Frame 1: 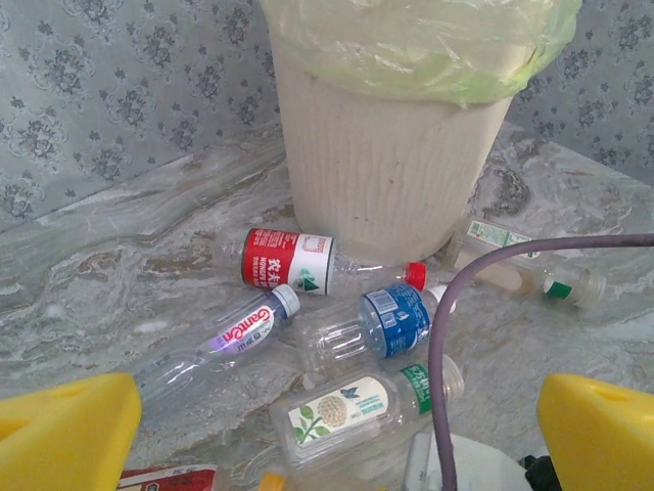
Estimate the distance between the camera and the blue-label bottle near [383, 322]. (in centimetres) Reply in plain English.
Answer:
36.0 cm from the camera.
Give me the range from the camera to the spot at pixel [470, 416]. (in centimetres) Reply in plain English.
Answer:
Somewhere near 36.2 cm.
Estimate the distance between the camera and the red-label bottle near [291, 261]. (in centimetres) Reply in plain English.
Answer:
About 41.0 cm.
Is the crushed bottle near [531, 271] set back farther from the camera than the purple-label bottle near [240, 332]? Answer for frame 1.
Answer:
Yes.
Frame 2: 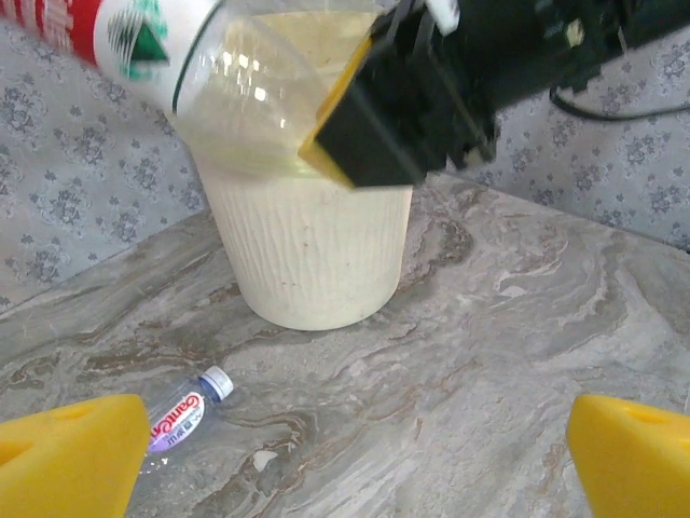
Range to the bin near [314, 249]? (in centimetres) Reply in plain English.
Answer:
About 41.0 cm.
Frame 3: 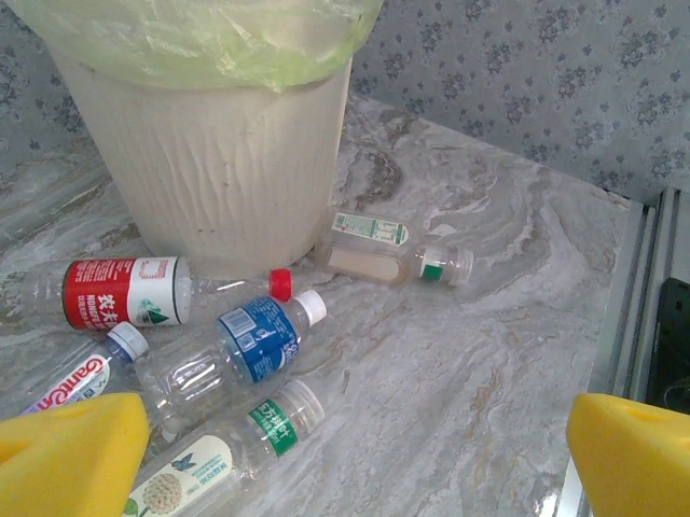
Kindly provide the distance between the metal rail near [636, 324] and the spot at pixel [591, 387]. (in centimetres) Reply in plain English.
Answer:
Roughly 11.4 cm.
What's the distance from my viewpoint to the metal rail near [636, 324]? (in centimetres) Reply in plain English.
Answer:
46.1 cm, roughly.
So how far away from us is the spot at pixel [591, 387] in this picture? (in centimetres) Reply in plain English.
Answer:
The camera is 40.3 cm from the spot at pixel [591, 387].
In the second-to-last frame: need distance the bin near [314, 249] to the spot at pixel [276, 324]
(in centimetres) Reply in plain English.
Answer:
roughly 14.5 cm
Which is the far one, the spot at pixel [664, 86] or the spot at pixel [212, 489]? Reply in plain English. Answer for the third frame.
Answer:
It's the spot at pixel [664, 86].
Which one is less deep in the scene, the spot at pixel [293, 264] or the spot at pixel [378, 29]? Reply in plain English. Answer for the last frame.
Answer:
Closer: the spot at pixel [293, 264]
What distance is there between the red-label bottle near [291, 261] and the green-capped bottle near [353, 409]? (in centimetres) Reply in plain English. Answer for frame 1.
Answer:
16.1 cm
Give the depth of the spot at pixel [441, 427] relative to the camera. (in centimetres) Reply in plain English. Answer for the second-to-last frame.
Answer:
Close to 40.6 cm.
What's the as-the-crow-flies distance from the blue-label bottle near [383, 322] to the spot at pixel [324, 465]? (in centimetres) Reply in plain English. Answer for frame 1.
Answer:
roughly 12.7 cm
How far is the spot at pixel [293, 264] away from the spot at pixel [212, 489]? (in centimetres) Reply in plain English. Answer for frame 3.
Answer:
Best guess: 24.7 cm.
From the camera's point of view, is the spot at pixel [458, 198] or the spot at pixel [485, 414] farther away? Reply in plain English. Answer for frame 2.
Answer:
That would be the spot at pixel [458, 198].
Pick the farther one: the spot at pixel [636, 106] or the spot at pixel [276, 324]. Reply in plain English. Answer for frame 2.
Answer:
Looks like the spot at pixel [636, 106].
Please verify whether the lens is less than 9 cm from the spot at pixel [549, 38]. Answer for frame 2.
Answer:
No.
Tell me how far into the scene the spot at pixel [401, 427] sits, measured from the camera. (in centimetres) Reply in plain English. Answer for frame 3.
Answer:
About 35.9 cm from the camera.
